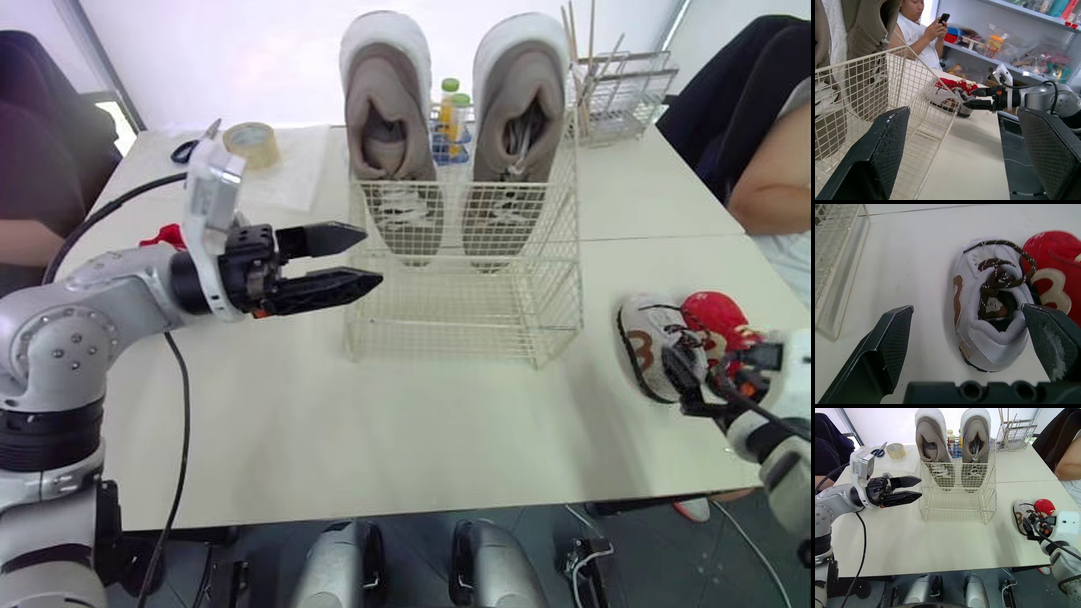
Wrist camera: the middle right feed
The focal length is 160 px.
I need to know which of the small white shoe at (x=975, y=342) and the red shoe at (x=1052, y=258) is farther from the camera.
The red shoe.

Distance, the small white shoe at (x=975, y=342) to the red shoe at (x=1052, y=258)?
About 11.9 centimeters.

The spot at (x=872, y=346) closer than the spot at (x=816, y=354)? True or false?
True.

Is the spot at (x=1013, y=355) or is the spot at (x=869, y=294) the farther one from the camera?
The spot at (x=869, y=294).

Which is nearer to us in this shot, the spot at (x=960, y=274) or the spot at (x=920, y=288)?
The spot at (x=960, y=274).

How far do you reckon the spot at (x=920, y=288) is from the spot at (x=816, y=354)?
About 12.1 centimeters.

